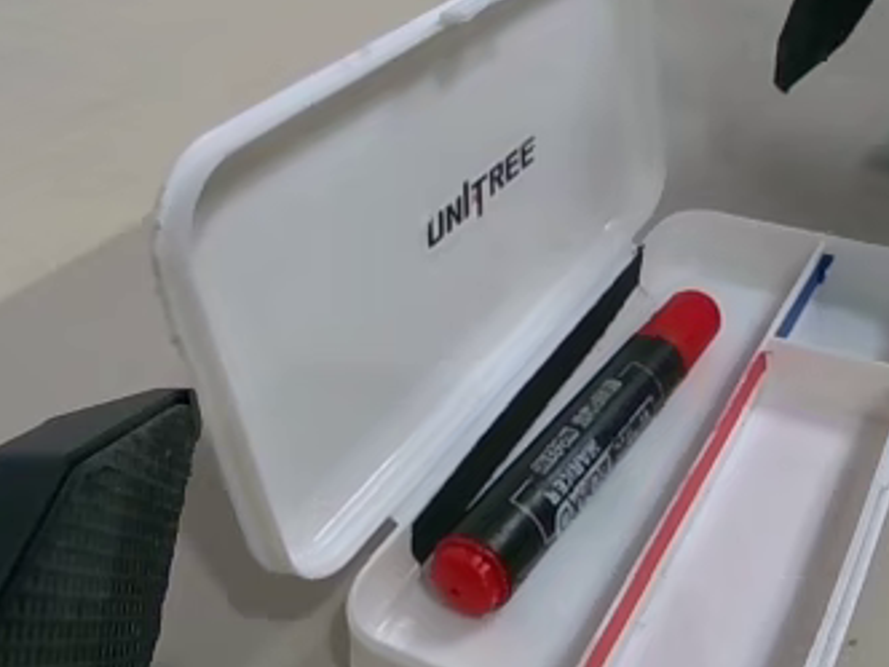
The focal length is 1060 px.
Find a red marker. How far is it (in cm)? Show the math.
Position in the image: (585, 446)
Endpoints: (548, 426), (604, 472)
Span in the image = sqrt((604 - 548)^2 + (472 - 426)^2) = 72 px
Physical span ≈ 1.6 cm
Distance = focal length * physical span / span in the image = 1060 * 1.6 / 72 = 23.6 cm
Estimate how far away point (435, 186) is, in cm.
21.9
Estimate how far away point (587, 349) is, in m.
0.278
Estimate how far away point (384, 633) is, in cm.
20.4
